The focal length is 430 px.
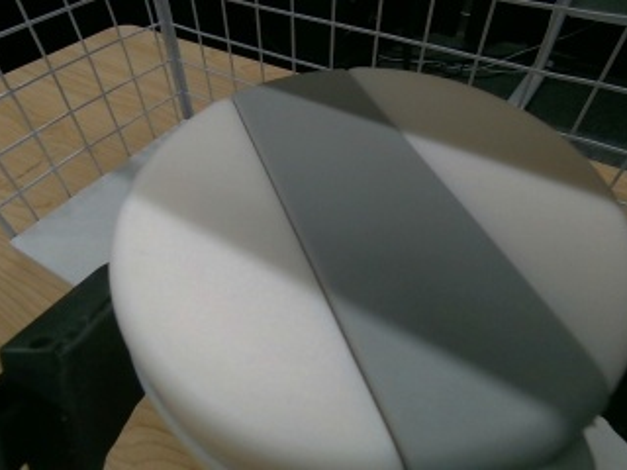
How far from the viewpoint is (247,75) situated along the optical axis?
408 millimetres

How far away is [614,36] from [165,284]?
6.955 feet

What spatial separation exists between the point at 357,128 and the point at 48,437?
0.076 metres

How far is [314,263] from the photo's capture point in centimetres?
6.6

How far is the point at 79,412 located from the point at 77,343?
1.2cm

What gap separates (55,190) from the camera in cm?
29.9

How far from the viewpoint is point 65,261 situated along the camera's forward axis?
0.777ft

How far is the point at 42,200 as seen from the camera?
292 mm

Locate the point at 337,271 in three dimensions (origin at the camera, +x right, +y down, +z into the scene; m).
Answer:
(0.004, 0.006, 0.065)

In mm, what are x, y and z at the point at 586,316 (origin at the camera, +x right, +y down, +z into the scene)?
(40, 12, 62)

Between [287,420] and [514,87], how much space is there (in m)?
1.896

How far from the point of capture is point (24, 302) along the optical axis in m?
0.236

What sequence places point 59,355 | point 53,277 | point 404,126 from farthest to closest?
1. point 53,277
2. point 404,126
3. point 59,355

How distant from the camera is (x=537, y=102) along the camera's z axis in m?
1.607

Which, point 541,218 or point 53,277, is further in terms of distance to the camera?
point 53,277

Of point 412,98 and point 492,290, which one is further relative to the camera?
point 412,98

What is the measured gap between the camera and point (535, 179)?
0.250ft
